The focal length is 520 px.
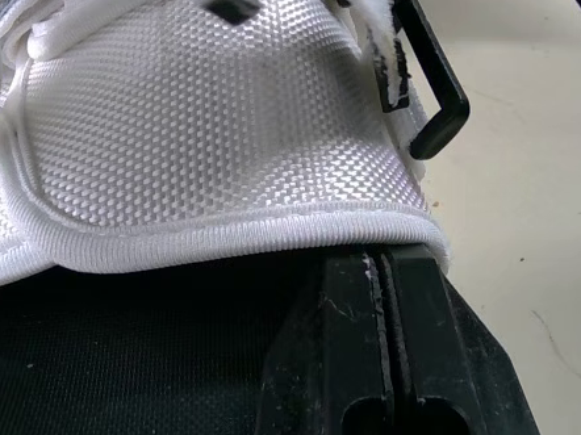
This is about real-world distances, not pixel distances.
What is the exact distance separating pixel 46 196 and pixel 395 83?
6.6 cm

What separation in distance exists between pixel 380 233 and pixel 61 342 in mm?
65

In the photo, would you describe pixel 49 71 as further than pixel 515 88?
No

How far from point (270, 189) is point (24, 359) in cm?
5.8

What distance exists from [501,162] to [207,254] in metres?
0.106

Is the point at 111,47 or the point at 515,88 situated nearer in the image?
the point at 111,47

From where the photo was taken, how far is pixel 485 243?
0.433 ft

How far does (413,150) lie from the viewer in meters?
0.099

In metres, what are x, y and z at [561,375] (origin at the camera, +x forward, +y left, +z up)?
(0.110, -0.060, -0.035)

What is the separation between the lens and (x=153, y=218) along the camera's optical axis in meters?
0.083

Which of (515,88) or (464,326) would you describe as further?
(515,88)

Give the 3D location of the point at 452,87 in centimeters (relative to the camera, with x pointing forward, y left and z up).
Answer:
(8.6, -2.8, 2.2)

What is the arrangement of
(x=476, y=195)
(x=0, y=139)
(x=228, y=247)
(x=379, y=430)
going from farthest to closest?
1. (x=476, y=195)
2. (x=0, y=139)
3. (x=228, y=247)
4. (x=379, y=430)

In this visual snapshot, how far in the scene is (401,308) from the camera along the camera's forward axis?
0.222ft

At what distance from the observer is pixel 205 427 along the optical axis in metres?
0.085

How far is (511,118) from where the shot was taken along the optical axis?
6.46 inches

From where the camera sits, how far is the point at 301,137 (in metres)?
0.087

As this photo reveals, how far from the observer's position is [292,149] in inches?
3.38

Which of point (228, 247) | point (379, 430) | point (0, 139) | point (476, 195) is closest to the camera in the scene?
point (379, 430)

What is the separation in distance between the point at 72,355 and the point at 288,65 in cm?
6.7

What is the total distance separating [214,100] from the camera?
0.293 feet

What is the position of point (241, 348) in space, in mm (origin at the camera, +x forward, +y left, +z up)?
(91, 9, -23)

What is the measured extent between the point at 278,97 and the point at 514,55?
137 millimetres
